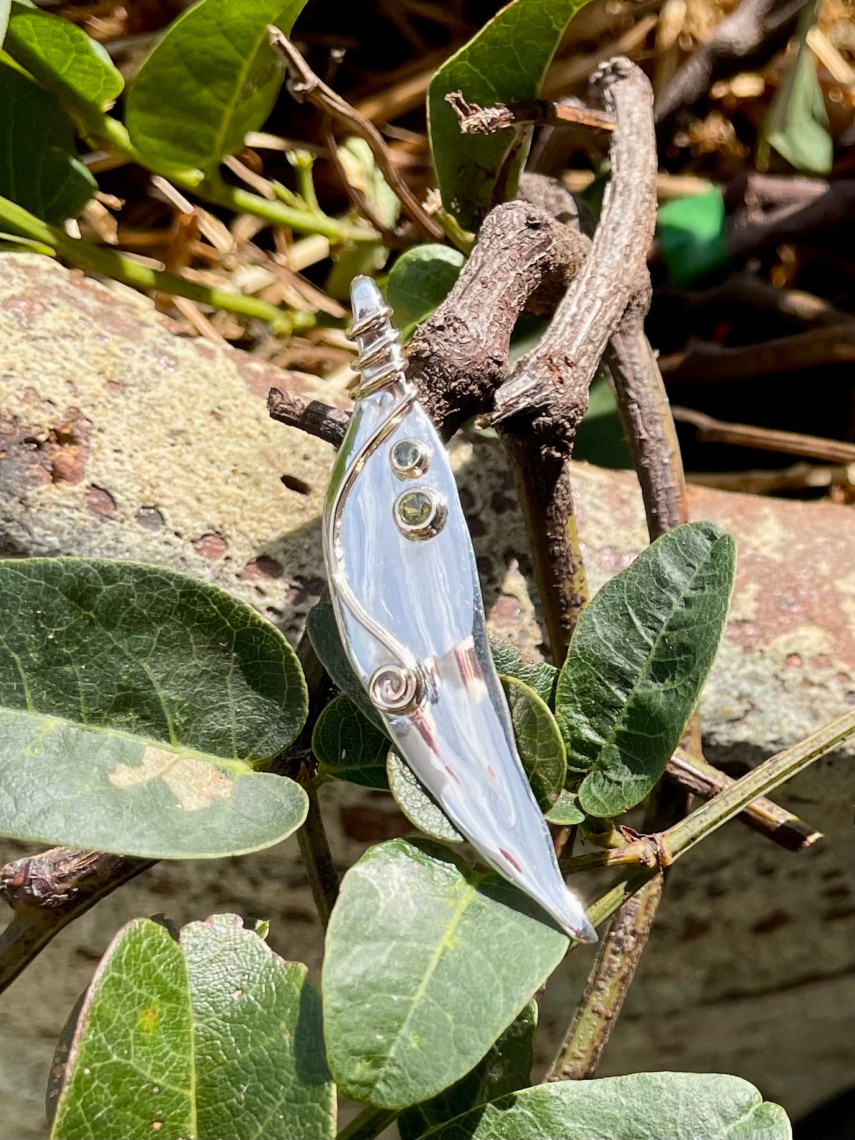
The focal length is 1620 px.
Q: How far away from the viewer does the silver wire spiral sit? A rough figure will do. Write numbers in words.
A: One hundred forty millimetres
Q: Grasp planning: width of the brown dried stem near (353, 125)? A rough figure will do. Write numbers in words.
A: Two millimetres
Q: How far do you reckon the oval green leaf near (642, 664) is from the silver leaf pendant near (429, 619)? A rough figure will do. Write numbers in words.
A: Nineteen millimetres
